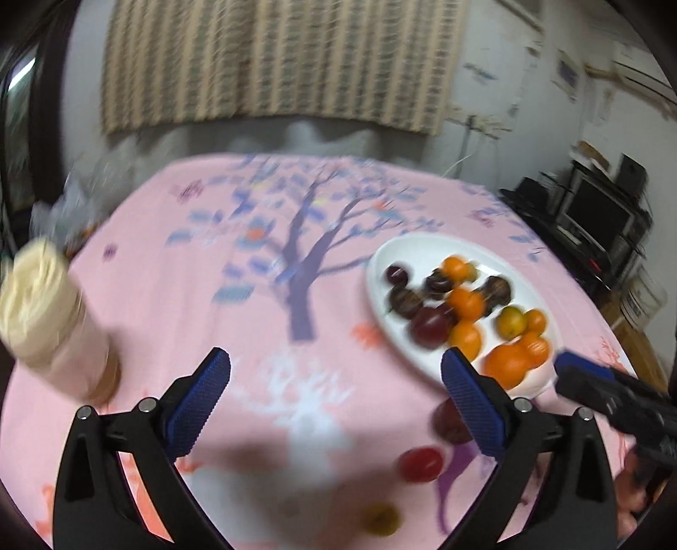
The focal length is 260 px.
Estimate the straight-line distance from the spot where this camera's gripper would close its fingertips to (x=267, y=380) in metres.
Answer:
0.094

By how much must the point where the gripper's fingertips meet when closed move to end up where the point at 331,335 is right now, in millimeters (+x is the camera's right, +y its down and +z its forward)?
(-3, 17, 104)

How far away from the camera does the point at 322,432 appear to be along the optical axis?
16.8 cm

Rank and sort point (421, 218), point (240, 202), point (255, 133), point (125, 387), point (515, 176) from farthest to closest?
1. point (515, 176)
2. point (255, 133)
3. point (421, 218)
4. point (240, 202)
5. point (125, 387)

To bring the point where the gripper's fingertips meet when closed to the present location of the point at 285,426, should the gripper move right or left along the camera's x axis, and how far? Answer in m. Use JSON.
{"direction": "left", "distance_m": 0.036}

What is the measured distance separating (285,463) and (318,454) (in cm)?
2.5

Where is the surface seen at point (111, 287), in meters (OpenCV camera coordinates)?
(-0.258, 0.010, 0.220)

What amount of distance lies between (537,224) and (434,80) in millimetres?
799

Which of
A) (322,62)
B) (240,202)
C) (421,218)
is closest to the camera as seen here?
(240,202)

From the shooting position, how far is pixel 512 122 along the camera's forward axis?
3.034 feet

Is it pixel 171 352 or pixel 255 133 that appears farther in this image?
pixel 255 133

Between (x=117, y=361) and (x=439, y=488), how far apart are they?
0.952ft

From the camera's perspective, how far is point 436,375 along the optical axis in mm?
177

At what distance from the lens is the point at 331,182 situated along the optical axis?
1.636 ft

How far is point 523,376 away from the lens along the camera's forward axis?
0.593ft

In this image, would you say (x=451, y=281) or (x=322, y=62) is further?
(x=322, y=62)

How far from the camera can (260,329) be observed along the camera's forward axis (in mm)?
228

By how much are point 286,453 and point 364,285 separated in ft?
0.642

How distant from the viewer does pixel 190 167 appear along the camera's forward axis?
1.587 feet

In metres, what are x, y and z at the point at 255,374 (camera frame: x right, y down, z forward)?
(-0.064, 0.078, 0.194)

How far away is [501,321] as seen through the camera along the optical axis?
0.244 metres

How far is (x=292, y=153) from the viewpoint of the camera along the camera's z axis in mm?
972

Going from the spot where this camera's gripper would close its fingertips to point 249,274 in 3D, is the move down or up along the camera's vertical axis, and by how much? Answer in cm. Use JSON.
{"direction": "up", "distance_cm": 3.9}

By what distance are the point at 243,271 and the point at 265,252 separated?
0.043 m

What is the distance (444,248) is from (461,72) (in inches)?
41.58

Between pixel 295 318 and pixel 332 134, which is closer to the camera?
pixel 295 318

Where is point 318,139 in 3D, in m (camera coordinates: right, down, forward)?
(-0.064, -0.566, 0.952)
